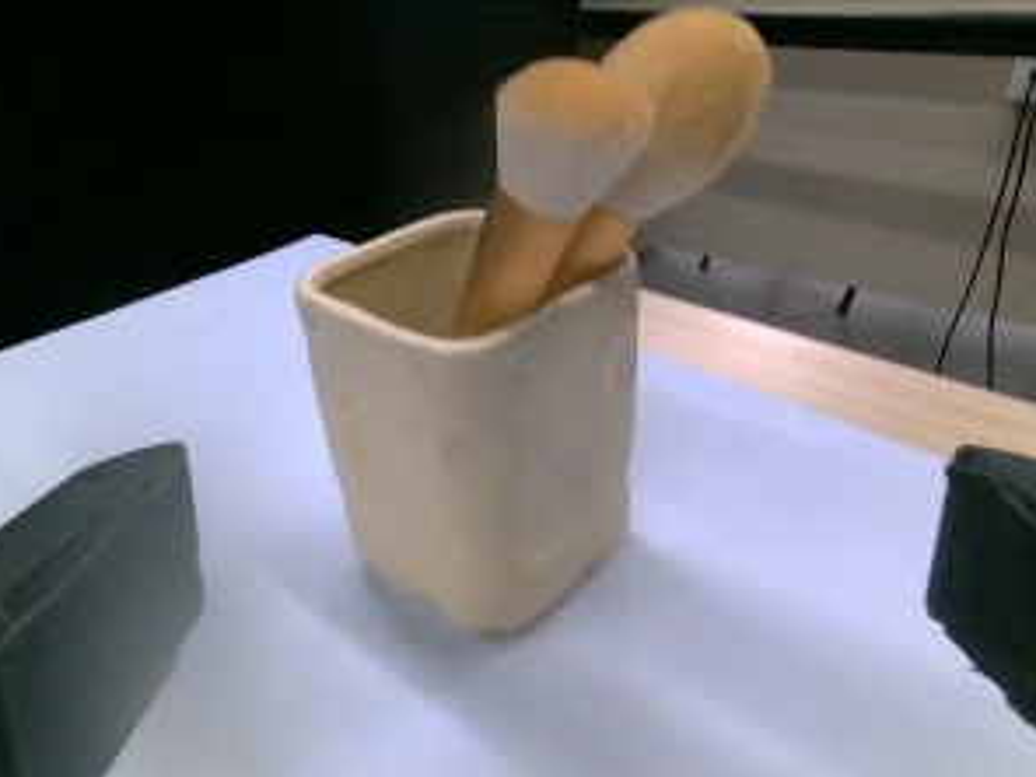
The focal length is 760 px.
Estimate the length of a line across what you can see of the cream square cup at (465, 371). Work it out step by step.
Actual span ≈ 13.7 cm
Opposite edges: (465, 211), (465, 628)
Span in the image = 628 - 211 = 417 px
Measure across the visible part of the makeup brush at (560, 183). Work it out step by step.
Actual span ≈ 5.7 cm
Opposite edges: (537, 304), (584, 59)
Span in the image = √((584 - 537)² + (304 - 59)²) = 249 px
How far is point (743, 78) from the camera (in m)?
0.18
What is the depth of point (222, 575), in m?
0.28
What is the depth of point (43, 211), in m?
0.80
